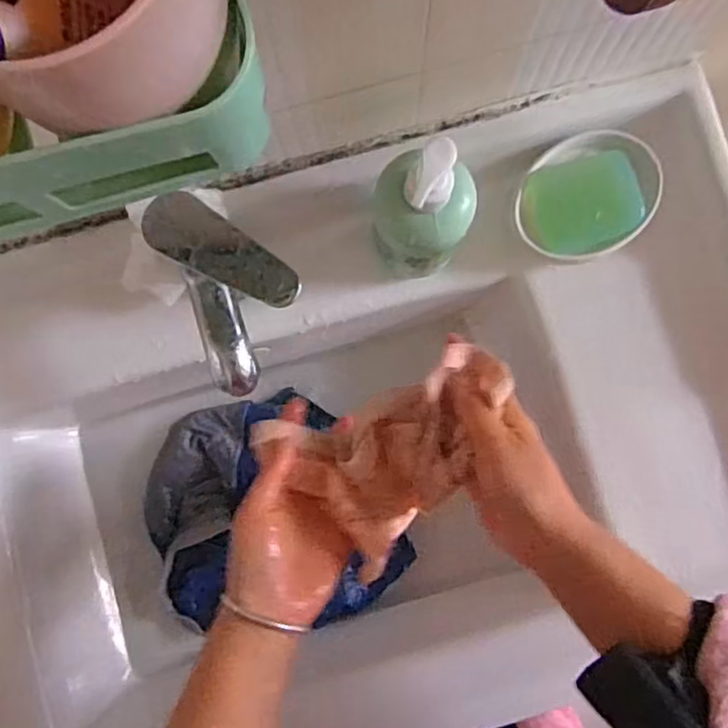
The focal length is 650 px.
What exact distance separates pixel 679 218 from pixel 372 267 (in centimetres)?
25.2

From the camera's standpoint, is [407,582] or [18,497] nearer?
[18,497]

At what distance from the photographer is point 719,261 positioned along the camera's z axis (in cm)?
51.6

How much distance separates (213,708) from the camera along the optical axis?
1.242 feet

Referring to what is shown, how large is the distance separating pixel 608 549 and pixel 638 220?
10.73 inches

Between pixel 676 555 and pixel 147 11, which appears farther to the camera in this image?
pixel 676 555

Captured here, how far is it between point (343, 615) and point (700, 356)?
1.283 feet

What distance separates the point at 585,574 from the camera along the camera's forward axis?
1.229ft

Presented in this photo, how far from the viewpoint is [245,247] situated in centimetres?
38.8

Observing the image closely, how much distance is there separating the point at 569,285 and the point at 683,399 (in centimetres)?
13.3

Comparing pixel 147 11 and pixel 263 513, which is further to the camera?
pixel 263 513

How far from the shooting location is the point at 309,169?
51.5cm

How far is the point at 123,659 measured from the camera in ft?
1.933

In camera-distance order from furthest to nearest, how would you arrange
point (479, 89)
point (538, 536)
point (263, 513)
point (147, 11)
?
point (479, 89)
point (263, 513)
point (538, 536)
point (147, 11)

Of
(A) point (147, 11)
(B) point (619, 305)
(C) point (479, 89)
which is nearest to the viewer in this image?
(A) point (147, 11)

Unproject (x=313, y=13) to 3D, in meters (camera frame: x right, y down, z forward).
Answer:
(-0.027, -0.187, 0.344)

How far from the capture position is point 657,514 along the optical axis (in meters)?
0.530

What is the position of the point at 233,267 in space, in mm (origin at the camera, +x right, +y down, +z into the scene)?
(-78, -58, 388)

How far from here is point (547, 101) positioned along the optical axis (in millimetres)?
515

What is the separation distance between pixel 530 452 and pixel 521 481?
0.020 meters

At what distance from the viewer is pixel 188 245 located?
1.275ft

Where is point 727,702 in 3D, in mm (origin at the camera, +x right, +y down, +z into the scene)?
(178, 166, 316)

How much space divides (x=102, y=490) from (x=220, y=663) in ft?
0.910
